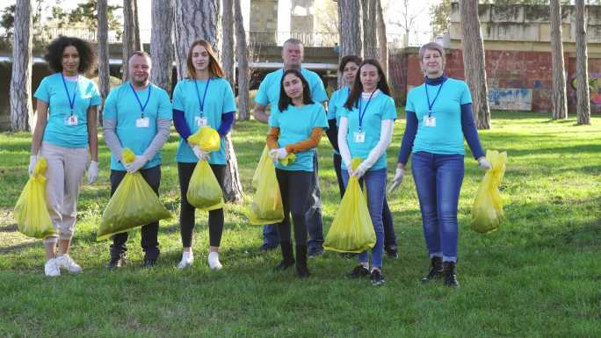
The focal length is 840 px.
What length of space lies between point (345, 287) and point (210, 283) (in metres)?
0.96

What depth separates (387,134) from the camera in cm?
591

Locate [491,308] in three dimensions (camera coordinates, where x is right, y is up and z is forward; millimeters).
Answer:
(1181, -864, 5219)

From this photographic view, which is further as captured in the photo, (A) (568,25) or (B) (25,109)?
(A) (568,25)

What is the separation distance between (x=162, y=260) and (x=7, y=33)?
117 feet

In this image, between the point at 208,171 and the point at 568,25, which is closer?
the point at 208,171

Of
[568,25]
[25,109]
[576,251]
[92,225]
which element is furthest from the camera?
[568,25]

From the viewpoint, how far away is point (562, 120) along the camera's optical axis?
29.0 metres

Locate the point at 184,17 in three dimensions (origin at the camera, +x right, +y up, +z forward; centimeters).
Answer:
(-117, 152, 847)

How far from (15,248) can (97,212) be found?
6.29ft

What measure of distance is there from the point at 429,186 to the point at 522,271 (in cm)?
101

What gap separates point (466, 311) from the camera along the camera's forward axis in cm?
513

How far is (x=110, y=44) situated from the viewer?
134 feet

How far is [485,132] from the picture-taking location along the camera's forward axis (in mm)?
22203

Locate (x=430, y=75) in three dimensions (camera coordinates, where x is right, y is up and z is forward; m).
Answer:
(0.90, 0.64, 5.81)

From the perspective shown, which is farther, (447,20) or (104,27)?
(447,20)

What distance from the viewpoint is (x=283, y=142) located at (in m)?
6.18

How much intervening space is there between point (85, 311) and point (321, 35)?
41.5 m

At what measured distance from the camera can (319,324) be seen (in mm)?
4895

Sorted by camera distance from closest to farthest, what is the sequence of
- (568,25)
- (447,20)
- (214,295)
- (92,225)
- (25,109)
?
(214,295) < (92,225) < (25,109) < (568,25) < (447,20)

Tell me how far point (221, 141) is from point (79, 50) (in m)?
1.24

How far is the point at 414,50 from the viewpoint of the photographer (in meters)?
41.9

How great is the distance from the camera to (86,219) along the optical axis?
8789 millimetres
